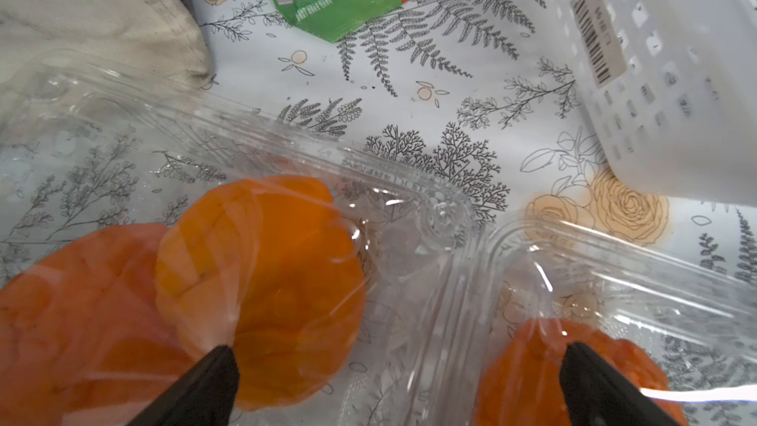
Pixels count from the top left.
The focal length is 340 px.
quick one: in the image, would the container at [146, 142] go down or up to get to the barcode sticker at [601, 41]? Answer: Up.
If the robot picked up the barcode sticker at [601, 41], would it need to carry it left or right to reach the container at [146, 142]? Answer: Left.
Would the fingertips end up short of the barcode sticker at [601, 41] if the gripper moved forward exactly 200 millimeters? (Y/N) Answer: N.
Is 44 millimeters forward too short, in the sense that the gripper's fingertips would stop short of the container at [146, 142]? (Y/N) Answer: Y.
